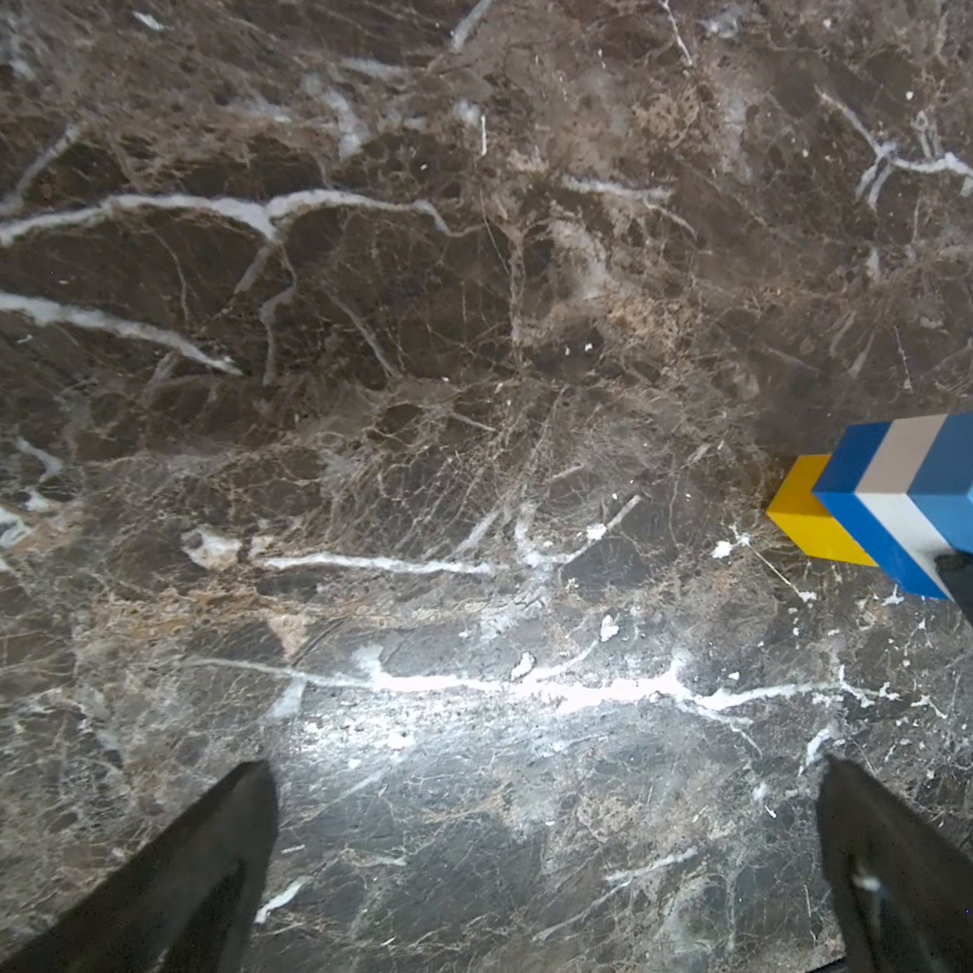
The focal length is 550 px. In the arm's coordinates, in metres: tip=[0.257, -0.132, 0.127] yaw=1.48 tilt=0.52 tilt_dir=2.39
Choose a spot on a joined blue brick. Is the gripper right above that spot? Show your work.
Joined blue brick: pixel (970, 481)
Where the gripper would land: (442, 610)
Gap right in the image ≈ 0.138 m
Gap up in the image ≈ 0.049 m
Image right, in the arm's axes = (cos(yaw), sin(yaw)) = (cos(1.48), sin(1.48)) = (0.091, 0.996)
Image up, in the arm's axes = (-sin(yaw), cos(yaw)) = (-0.996, 0.091)
Move = gap right × image right + gap up × image up = 0.138 × (0.091, 0.996) + 0.049 × (-0.996, 0.091) = (-0.036, 0.142) m
New position = tip + move = (0.257, -0.132) + (-0.036, 0.142) = (0.221, 0.010) m
Length of the move = √((-0.036)² + 0.142²) = 0.146 m
Lined up (within 0.02 m)? 0.146 ≥ 0.02, so no
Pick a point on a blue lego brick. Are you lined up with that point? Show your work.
Blue lego brick: pixel (863, 437)
Where the gripper would land: (442, 610)
Gap right in the image ≈ 0.150 m
Gap up in the image ≈ 0.061 m
Image right, in the arm's axes = (cos(yaw), sin(yaw)) = (cos(1.48), sin(1.48)) = (0.091, 0.996)
Image up, in the arm's axes = (-sin(yaw), cos(yaw)) = (-0.996, 0.091)
Move = gap right × image right + gap up × image up = 0.150 × (0.091, 0.996) + 0.061 × (-0.996, 0.091) = (-0.047, 0.155) m
New position = tip + move = (0.257, -0.132) + (-0.047, 0.155) = (0.210, 0.023) m
Length of the move = √((-0.047)² + 0.155²) = 0.162 m
Lined up (within 0.02 m)? 0.162 ≥ 0.02, so no
